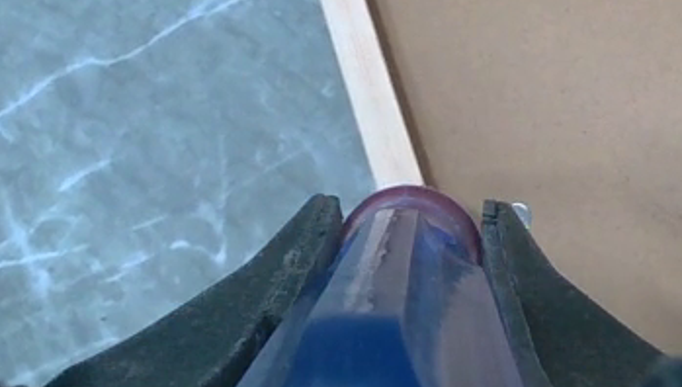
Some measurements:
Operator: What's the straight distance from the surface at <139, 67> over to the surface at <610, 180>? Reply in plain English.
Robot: Measured in 3D, the distance from the surface at <139, 67> to the surface at <610, 180> is 18.9 cm.
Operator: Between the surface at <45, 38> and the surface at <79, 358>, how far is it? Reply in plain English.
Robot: The real-world distance between the surface at <79, 358> and the surface at <45, 38> is approximately 13.0 cm.
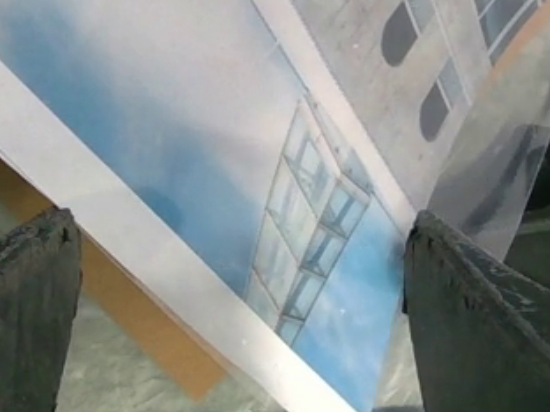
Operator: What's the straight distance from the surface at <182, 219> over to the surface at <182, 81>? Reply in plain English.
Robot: Measured in 3D, the distance from the surface at <182, 219> to the surface at <182, 81> is 3.7 cm.
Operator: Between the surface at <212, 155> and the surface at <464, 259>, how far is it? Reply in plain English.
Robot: The real-world distance between the surface at <464, 259> and the surface at <212, 155> is approximately 10.5 cm.
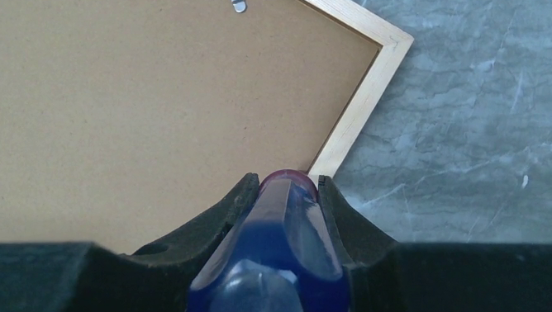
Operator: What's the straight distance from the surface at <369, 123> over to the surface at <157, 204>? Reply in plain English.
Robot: Measured in 3D, the distance from the surface at <369, 123> to the surface at <157, 204> is 15.3 cm.
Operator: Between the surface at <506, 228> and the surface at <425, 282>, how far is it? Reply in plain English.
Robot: The real-world distance between the surface at <425, 282> and the surface at <506, 228> is approximately 25.3 cm.
